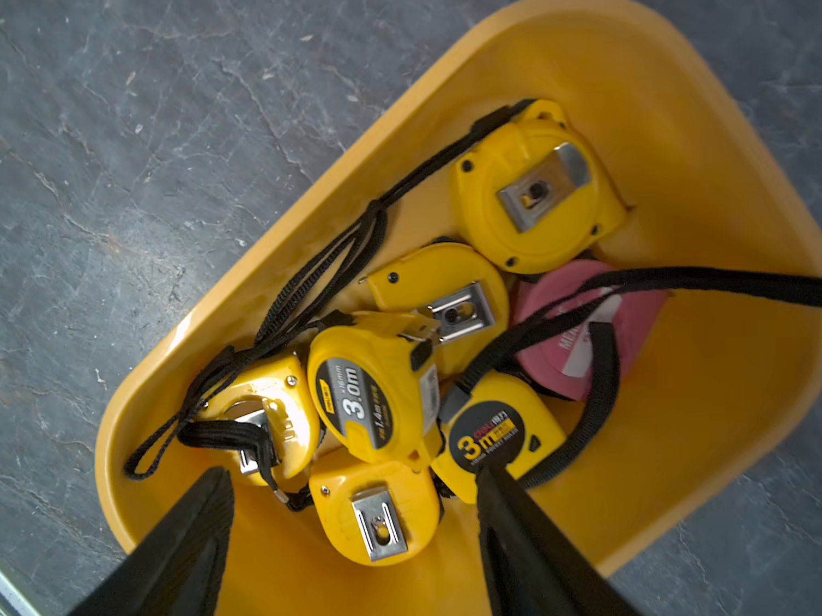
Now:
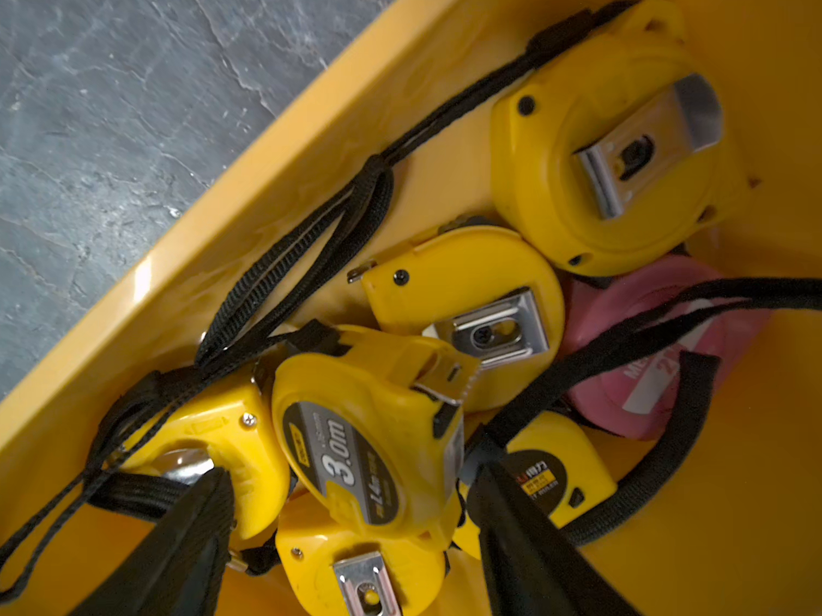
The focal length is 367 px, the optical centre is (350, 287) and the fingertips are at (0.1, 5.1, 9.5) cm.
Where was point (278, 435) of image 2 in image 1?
[312, 392]
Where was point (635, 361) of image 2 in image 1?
[564, 334]
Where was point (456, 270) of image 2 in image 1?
[430, 271]
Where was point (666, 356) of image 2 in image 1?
[587, 330]
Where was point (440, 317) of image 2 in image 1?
[420, 303]
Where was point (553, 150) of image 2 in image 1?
[484, 192]
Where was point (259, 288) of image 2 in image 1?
[298, 292]
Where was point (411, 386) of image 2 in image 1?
[397, 334]
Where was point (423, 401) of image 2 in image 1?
[403, 342]
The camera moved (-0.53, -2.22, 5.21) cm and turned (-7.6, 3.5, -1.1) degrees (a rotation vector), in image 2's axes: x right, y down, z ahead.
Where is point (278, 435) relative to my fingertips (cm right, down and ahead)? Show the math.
Same point in image 1: (312, 392)
Lens distortion: small
Without the rotation = (312, 392) rotated by (7.6, -3.5, 1.1) degrees = (289, 341)
Disparity in y = 341 - 435 = -94 px
Pixels from centre = 341 - 287 = 54 px
Depth = (focal length * move down - pixels from centre * move ahead) / disparity = (367 * (-2.22) - 54 * 5.21) / (-94) = (-814.74 - 281.34) / (-94) = -1096.08 / (-94) = 11.7 cm
Right of the camera ~ -2.3 cm
Down from the camera ~ 4.4 cm
From the fingertips = (right, down, depth) - fingertips = (-2.3, 4.4, 11.7) - (0.1, 5.1, 9.5) = (-2.4, -0.7, 2.2) cm
Would closing now pinch that exact spot? no
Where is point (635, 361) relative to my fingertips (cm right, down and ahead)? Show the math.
Same point in image 1: (564, 334)
Lens distortion: small
Without the rotation = (564, 334) rotated by (7.6, -3.5, 1.1) degrees = (533, 288)
Disparity in x = 533 - 635 = -102 px
Pixels from centre = 533 - 350 = 183 px
Depth = (focal length * move right - pixels from centre * move ahead) / disparity = (367 * (-0.53) - 183 * 5.21) / (-102) = (-194.51 - 953.43) / (-102) = -1147.94 / (-102) = 11.3 cm
Right of the camera ~ 8.8 cm
Down from the camera ~ 2.1 cm
From the fingertips = (right, down, depth) - fingertips = (8.8, 2.1, 11.3) - (0.1, 5.1, 9.5) = (8.7, -3.0, 1.8) cm
Would closing now pinch that exact spot? no
